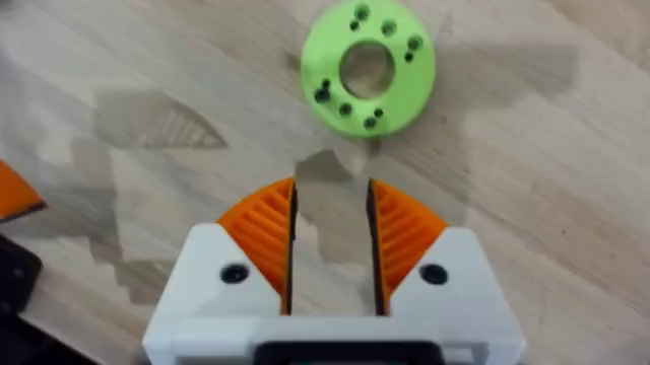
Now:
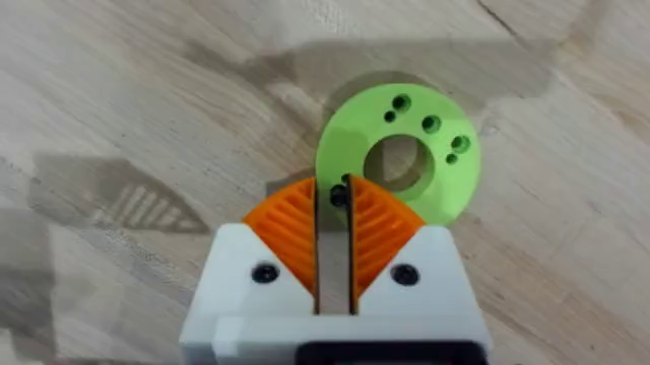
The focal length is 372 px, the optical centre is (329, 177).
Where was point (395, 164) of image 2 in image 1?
[370, 74]
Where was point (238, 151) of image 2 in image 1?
[243, 75]
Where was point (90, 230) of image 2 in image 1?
[139, 151]
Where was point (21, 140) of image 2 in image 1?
[86, 83]
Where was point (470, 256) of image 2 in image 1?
[445, 149]
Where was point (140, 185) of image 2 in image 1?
[172, 111]
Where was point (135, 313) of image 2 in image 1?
[177, 219]
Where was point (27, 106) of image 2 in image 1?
[89, 56]
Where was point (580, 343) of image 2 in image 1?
[558, 225]
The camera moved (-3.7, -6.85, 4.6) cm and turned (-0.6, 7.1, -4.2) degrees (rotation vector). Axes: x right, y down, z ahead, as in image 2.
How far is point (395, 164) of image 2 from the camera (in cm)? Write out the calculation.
Match in image 1: (370, 74)
Lens distortion: small
With the camera's turn undone = (370, 74) rotated by (0.6, -7.1, 4.2) degrees = (331, 72)
Parallax in y = 72 - 164 = -92 px
Pixels from centre = 72 - 177 = -105 px
Depth = (focal length * move down - pixels from centre * move ahead) / parallax = (372 * (-6.85) - (-105) * 4.6) / (-92) = (-2548.2 - (-483)) / (-92) = -2065.2 / (-92) = 22.4 cm
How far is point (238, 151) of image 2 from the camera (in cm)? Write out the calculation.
Match in image 1: (243, 75)
Lens distortion: small
With the camera's turn undone = (243, 75) rotated by (0.6, -7.1, 4.2) degrees = (201, 59)
Parallax in y = 59 - 151 = -92 px
Pixels from centre = 59 - 177 = -118 px
Depth = (focal length * move down - pixels from centre * move ahead) / parallax = (372 * (-6.85) - (-118) * 4.6) / (-92) = (-2548.2 - (-542.8)) / (-92) = -2005.4 / (-92) = 21.8 cm
